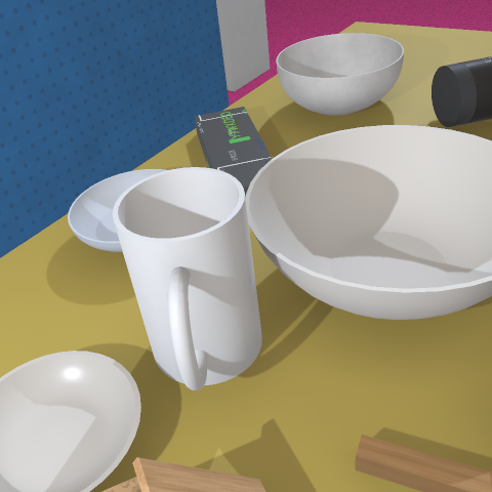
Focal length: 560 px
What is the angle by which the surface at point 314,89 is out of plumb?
~7 deg.
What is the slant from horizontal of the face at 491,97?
~82 deg.
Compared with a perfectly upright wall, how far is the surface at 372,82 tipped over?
~5 deg.
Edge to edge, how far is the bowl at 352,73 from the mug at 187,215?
~270 millimetres.
